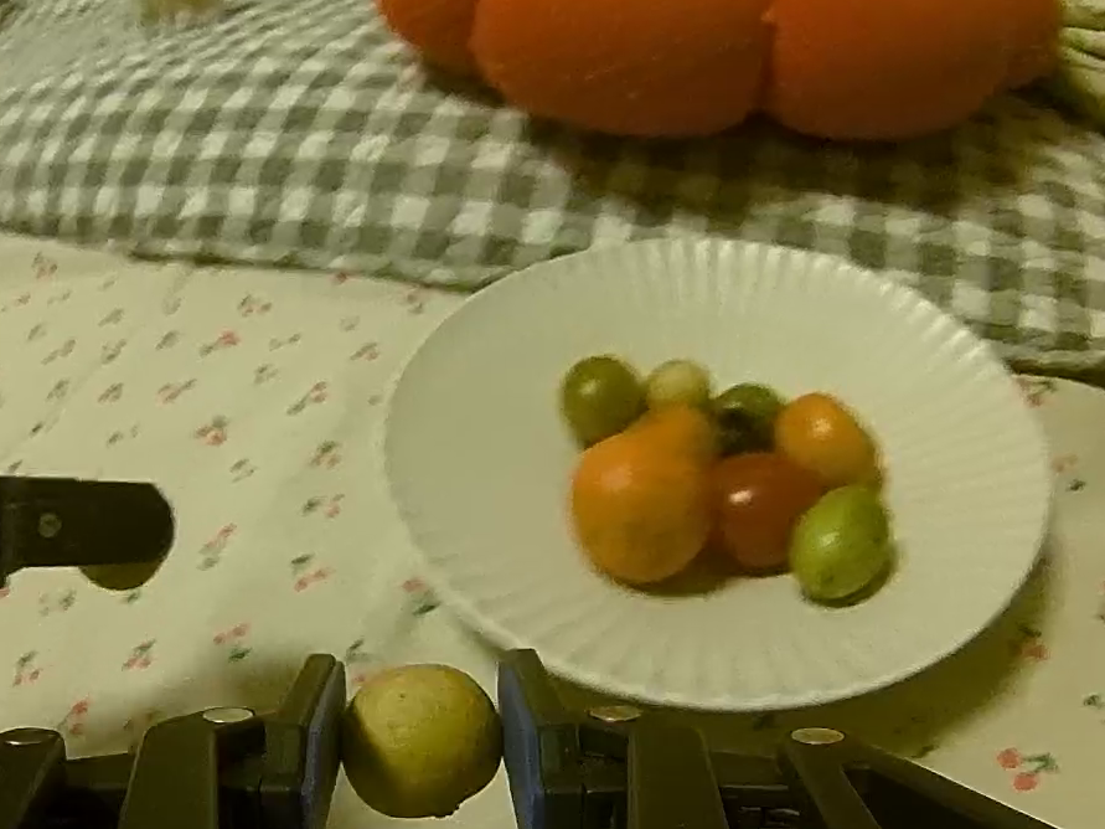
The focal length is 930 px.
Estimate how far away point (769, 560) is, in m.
0.260
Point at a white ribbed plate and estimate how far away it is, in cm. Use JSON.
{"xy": [476, 442], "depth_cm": 30.3}
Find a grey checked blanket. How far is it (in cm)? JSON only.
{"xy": [284, 134], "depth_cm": 45.0}
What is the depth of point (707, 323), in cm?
34.1
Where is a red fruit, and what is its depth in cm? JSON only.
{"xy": [767, 493], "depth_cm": 25.8}
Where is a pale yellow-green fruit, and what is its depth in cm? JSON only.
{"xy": [422, 729], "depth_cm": 12.5}
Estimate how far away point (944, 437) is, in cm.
27.2
